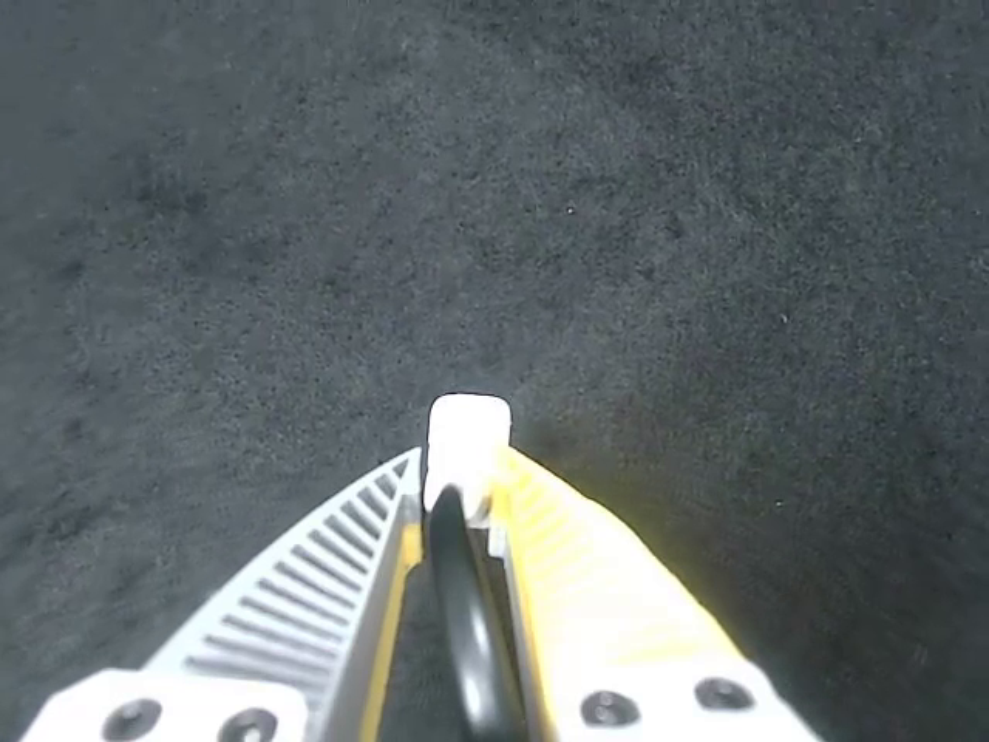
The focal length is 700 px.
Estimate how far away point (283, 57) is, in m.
0.188
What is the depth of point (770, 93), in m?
0.192
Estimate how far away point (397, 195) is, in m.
0.181
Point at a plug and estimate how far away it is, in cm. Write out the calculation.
Pixel: (465, 424)
Opposite edges: (463, 498), (472, 394)
Size in pixels = √((472 - 463)² + (498 - 394)²) = 104 px
Physical size ≈ 2.0 cm
Distance = focal length · physical size / size in pixels = 700 · 2.0 / 104 = 13.5 cm
